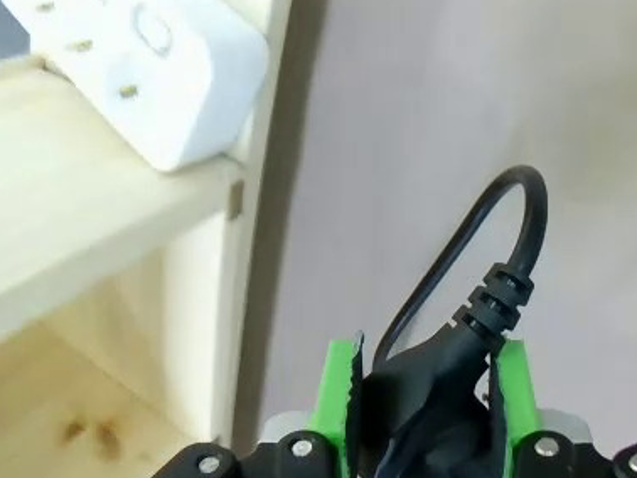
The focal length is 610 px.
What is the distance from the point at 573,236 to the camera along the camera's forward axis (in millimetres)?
277

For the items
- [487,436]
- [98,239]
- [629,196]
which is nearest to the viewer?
[487,436]

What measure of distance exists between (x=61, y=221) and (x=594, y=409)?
11.17 inches

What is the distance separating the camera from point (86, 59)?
0.958 ft

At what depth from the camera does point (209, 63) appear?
23.6 centimetres

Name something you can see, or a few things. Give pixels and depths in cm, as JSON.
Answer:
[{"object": "white power strip", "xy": [130, 44], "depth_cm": 26.0}]

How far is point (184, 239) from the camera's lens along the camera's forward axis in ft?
1.036

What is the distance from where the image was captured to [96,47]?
29.1 centimetres

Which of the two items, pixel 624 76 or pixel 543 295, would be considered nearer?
pixel 624 76

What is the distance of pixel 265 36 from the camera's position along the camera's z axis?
10.32 inches

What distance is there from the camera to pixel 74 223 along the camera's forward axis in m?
0.232

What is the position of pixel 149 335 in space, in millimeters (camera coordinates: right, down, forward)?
(-107, 61, 370)

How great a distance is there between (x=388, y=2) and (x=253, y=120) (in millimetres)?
87

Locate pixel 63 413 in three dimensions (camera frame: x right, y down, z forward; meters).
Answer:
(-0.179, 0.120, 0.388)

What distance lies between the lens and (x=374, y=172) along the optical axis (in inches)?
12.71

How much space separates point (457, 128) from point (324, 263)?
12.2 centimetres

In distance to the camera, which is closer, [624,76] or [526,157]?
[624,76]

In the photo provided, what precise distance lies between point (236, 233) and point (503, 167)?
0.137 m
